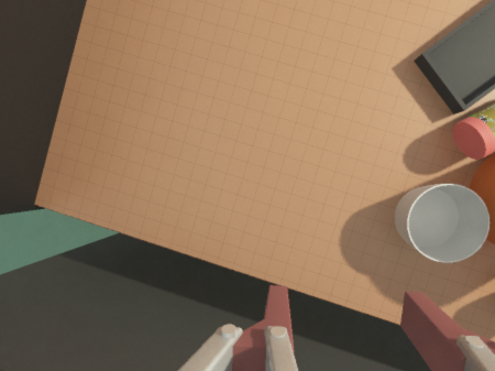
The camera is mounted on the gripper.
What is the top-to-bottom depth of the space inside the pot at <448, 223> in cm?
About 6.1 centimeters
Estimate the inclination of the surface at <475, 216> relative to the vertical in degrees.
About 5 deg
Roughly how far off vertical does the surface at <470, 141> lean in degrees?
About 0 deg
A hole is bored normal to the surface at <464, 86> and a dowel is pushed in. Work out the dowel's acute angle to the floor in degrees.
About 90 deg
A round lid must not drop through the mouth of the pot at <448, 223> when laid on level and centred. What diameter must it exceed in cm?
About 11.1 centimeters
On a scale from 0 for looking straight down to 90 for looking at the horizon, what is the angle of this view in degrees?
About 7 deg
